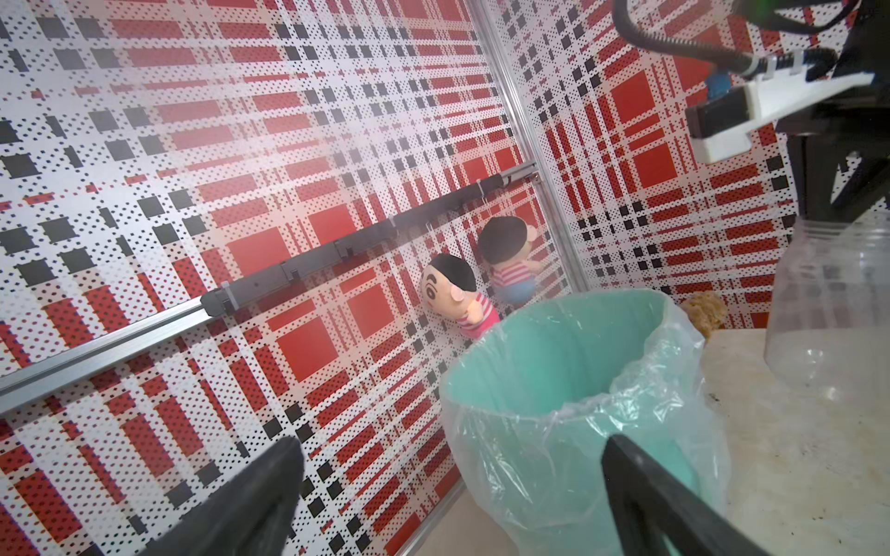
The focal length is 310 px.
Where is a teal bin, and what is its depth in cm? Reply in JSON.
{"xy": [585, 369], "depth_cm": 42.7}
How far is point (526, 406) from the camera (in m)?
0.42
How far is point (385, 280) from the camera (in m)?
0.58
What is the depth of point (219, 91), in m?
0.45
